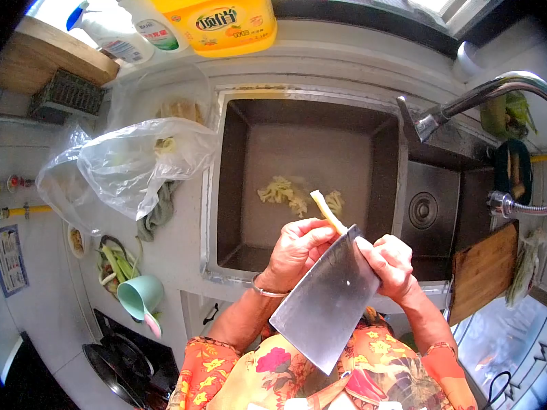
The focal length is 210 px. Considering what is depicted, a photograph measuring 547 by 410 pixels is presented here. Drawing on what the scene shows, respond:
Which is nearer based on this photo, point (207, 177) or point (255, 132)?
point (207, 177)

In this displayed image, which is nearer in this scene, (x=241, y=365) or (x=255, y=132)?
(x=241, y=365)

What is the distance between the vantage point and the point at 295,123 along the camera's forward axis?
538mm

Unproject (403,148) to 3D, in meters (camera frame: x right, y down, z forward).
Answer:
(0.262, -0.118, 0.361)

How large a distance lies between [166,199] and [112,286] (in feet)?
1.106

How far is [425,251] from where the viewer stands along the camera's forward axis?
0.523m

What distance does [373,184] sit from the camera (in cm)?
53.1

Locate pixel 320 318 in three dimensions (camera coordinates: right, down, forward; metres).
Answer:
(0.039, 0.094, 0.156)

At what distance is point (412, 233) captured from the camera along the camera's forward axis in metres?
0.530

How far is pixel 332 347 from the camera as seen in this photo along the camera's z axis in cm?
14.1

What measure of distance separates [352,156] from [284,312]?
484mm

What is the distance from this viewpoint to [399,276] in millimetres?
225

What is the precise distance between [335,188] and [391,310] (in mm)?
355

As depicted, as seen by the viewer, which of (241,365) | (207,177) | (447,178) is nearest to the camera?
(241,365)

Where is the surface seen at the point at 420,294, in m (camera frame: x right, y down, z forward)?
(0.237, 0.143, 0.259)

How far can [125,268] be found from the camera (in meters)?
0.467

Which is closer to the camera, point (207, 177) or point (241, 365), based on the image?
point (241, 365)

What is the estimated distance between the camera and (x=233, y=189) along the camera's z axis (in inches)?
22.45

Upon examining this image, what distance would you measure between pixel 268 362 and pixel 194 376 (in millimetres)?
98

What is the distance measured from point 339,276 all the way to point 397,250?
11.5 cm

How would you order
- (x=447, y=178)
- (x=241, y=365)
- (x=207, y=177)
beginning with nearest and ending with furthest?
1. (x=241, y=365)
2. (x=207, y=177)
3. (x=447, y=178)

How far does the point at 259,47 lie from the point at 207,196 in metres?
0.312

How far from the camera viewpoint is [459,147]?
0.345 metres
